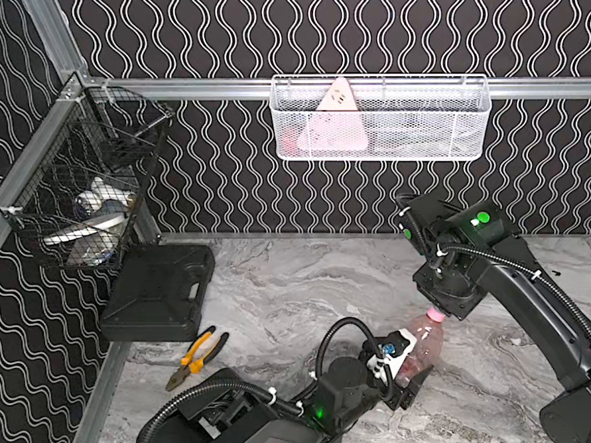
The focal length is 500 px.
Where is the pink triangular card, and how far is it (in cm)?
(337, 125), 89.9 cm
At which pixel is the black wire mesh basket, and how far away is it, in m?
(76, 206), 0.860 m
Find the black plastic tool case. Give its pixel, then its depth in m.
(155, 291), 1.058 m
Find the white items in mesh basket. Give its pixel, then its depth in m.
(93, 237), 0.751 m
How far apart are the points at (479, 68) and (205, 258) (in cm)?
69.7
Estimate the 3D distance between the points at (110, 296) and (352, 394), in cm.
63.4
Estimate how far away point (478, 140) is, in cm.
94.1
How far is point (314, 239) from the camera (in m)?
1.248
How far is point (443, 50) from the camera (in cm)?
93.2
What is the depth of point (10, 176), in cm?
75.9
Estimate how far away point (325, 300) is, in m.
1.109
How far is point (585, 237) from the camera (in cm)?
124.2
